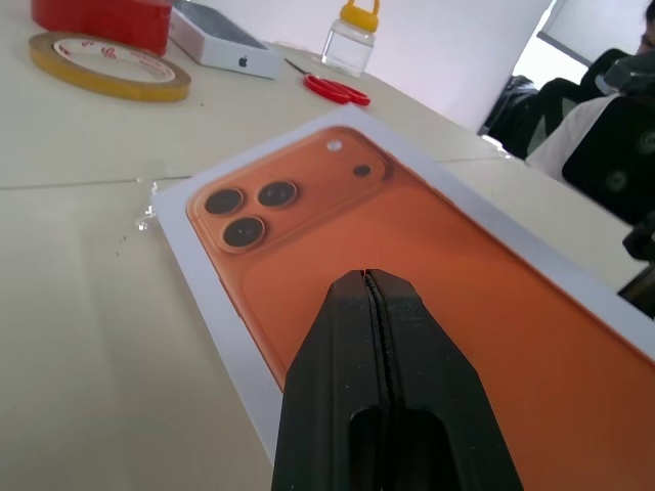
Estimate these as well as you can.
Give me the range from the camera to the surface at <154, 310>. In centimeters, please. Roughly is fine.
Approximately 13 cm.
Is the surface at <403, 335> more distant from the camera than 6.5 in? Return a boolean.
False
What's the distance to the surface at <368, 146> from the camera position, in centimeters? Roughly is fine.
Its depth is about 16 cm.
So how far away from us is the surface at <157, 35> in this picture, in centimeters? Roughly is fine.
38 cm.
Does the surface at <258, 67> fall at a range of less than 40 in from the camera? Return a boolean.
True
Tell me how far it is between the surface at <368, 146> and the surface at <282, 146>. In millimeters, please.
That's roughly 38 mm.
